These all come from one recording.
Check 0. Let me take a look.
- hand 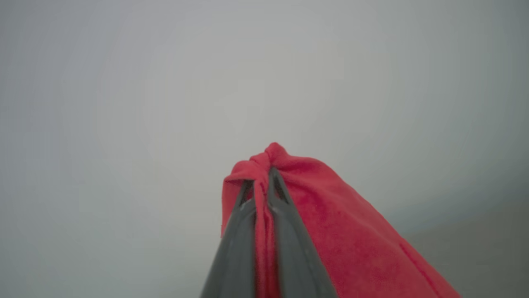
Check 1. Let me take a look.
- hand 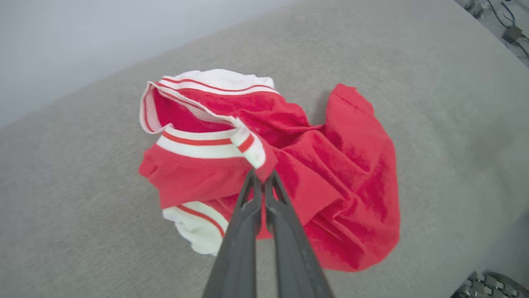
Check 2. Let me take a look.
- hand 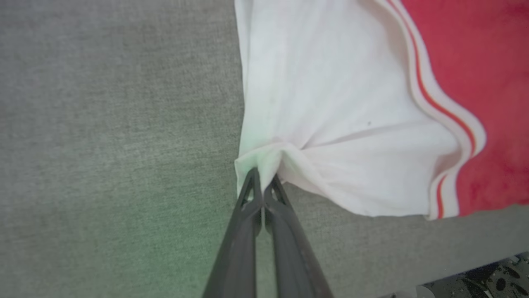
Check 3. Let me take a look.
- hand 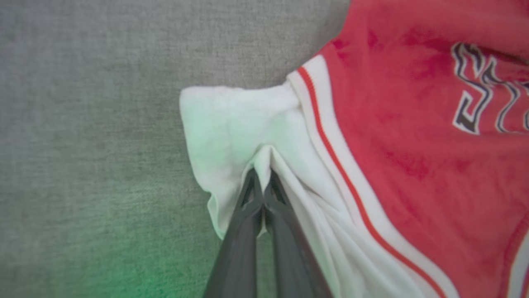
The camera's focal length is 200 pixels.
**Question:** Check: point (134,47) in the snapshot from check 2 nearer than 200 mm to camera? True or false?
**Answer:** True

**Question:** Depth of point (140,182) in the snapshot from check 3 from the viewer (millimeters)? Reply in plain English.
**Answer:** The camera sees point (140,182) in the snapshot from check 3 at a depth of 93 mm.

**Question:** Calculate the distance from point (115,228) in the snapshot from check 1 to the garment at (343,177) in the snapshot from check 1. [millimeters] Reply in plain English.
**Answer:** The Euclidean distance from point (115,228) in the snapshot from check 1 to the garment at (343,177) in the snapshot from check 1 measures 244 mm.

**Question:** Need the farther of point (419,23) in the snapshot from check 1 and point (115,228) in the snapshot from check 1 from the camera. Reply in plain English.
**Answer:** Of point (419,23) in the snapshot from check 1 and point (115,228) in the snapshot from check 1, the more remote from the camera is point (419,23) in the snapshot from check 1.

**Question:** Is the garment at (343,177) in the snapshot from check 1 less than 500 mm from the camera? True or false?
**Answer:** True

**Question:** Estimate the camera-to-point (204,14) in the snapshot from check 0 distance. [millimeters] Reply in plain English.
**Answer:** Point (204,14) in the snapshot from check 0 lies at roughly 368 mm from the camera.

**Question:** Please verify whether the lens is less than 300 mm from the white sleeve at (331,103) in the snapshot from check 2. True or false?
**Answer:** True

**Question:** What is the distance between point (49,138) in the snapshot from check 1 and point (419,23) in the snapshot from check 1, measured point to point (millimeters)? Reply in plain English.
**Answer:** Point (49,138) in the snapshot from check 1 and point (419,23) in the snapshot from check 1 sit about 669 mm from each other.

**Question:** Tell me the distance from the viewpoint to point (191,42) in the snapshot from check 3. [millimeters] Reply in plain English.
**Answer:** Point (191,42) in the snapshot from check 3 appears at a camera distance of 105 mm.

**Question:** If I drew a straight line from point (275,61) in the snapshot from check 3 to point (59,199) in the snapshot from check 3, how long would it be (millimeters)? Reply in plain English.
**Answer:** Point (275,61) in the snapshot from check 3 and point (59,199) in the snapshot from check 3 are 121 mm apart.

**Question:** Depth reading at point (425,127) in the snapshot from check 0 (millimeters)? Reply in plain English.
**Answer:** The depth of point (425,127) in the snapshot from check 0 is 410 mm.

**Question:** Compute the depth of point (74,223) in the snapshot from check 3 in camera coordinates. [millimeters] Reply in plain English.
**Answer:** In camera coordinates, point (74,223) in the snapshot from check 3 has a depth of 85 mm.

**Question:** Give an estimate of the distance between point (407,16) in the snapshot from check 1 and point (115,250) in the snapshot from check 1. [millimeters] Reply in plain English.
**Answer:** Point (407,16) in the snapshot from check 1 and point (115,250) in the snapshot from check 1 are 630 mm apart.

